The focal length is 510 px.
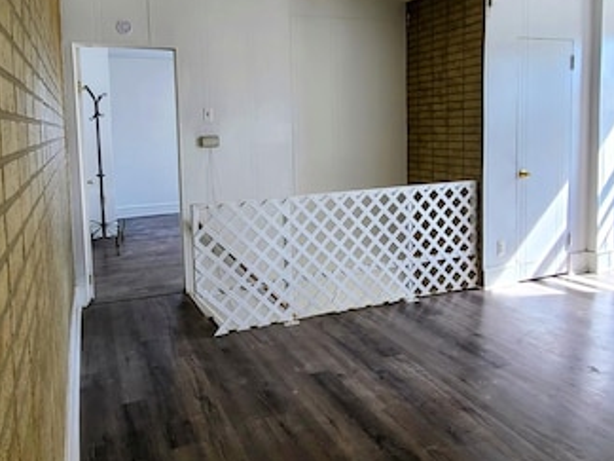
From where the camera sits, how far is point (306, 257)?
3931mm

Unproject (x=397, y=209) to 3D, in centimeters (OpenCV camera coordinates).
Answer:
(70, -20, 417)

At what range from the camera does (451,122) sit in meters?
4.52

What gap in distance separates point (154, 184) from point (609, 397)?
243 inches

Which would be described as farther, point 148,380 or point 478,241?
point 478,241

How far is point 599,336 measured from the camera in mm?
3519

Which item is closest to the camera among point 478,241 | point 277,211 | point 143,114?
point 277,211

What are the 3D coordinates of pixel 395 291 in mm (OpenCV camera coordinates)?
(675, 444, 4182)

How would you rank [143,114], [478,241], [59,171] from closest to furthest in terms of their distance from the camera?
[59,171] < [478,241] < [143,114]

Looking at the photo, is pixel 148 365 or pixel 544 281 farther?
pixel 544 281

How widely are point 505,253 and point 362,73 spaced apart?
2047mm

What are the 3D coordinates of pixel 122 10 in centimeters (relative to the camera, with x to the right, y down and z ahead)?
(-146, -174, 373)

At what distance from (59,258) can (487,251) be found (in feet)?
11.0

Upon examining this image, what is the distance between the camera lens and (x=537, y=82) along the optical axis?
4.29m

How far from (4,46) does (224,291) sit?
9.37 feet

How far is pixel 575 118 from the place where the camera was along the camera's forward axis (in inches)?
180

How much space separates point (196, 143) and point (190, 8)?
3.64 feet

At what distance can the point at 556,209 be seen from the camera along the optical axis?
4640mm

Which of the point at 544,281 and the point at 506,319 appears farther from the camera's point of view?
the point at 544,281

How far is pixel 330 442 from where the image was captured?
236 centimetres

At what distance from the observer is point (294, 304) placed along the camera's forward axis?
386cm

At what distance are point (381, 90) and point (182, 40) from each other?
6.54ft

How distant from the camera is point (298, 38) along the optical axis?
4.44 meters
